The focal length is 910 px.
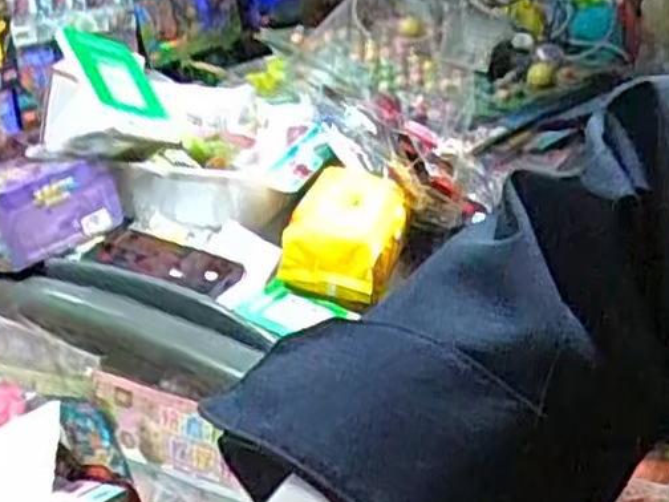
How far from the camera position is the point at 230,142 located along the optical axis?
111.9 centimetres

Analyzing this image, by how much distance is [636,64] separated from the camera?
72.22 inches

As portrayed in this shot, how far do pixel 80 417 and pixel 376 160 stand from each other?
0.432 meters

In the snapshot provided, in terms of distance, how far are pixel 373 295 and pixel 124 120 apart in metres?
0.372

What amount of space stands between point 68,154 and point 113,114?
0.076 m

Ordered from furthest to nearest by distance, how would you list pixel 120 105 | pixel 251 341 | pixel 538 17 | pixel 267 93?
pixel 538 17 → pixel 267 93 → pixel 120 105 → pixel 251 341

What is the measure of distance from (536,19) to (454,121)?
51.8cm

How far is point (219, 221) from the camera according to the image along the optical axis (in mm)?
1060

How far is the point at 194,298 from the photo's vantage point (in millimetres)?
918

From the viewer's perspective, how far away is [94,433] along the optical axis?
0.949 metres

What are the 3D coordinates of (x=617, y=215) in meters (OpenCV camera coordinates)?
(0.088, -0.011, 0.277)

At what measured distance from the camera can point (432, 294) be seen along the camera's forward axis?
27.4cm

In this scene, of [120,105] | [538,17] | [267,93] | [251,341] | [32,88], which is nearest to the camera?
[251,341]

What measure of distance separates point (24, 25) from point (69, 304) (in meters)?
0.438

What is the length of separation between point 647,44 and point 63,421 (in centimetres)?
134.4

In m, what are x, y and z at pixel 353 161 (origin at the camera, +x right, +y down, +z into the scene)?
(0.024, -0.110, 1.111)

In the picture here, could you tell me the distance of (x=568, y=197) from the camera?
11.32 inches

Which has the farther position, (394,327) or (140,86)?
(140,86)

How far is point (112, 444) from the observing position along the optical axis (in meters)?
0.946

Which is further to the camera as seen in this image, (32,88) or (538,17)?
(538,17)

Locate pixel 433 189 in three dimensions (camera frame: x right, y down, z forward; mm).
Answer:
(112, -70, 1026)

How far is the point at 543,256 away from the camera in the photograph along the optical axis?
27.4 centimetres
